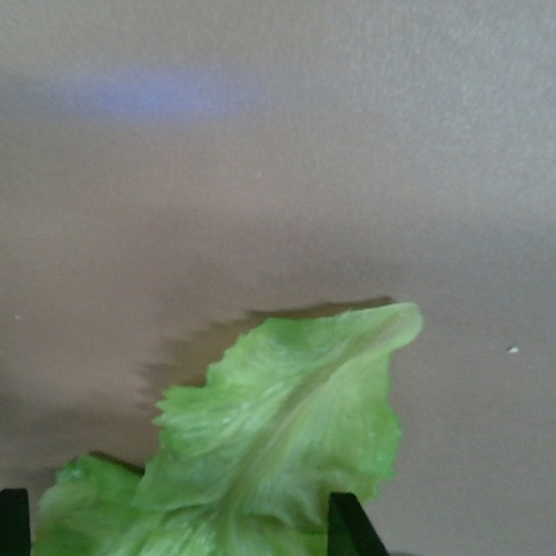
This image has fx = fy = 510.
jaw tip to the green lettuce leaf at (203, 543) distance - 1.4 cm
